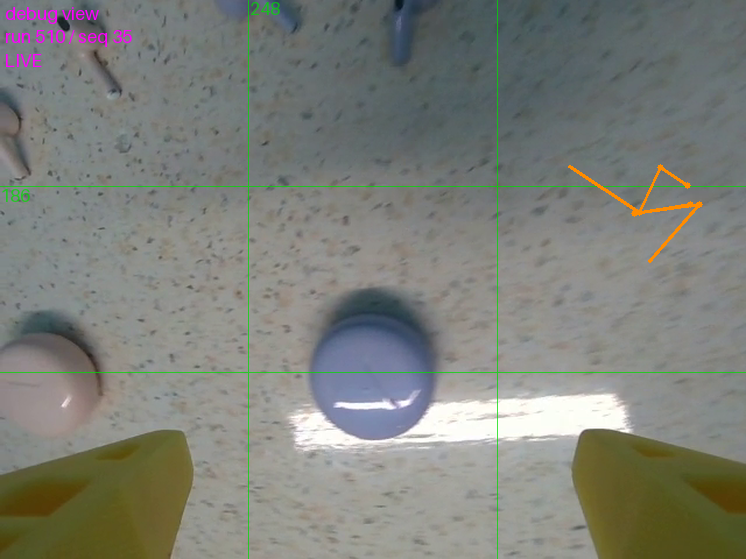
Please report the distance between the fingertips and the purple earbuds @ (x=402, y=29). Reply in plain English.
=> From the end effector fingertips to the purple earbuds @ (x=402, y=29) it is 5.3in.
